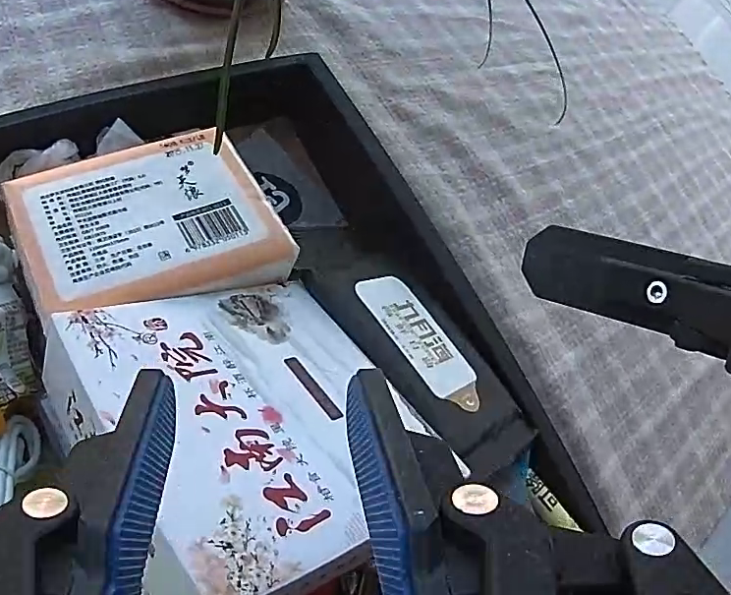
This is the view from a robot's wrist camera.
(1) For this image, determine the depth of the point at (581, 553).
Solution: 7.6cm
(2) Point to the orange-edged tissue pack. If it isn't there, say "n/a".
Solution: (147, 229)
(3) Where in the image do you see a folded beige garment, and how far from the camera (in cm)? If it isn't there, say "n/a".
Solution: n/a
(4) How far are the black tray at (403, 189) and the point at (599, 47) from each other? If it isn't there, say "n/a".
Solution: 45.1cm
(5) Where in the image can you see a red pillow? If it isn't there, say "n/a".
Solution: n/a
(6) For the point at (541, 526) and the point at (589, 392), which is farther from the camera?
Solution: the point at (589, 392)
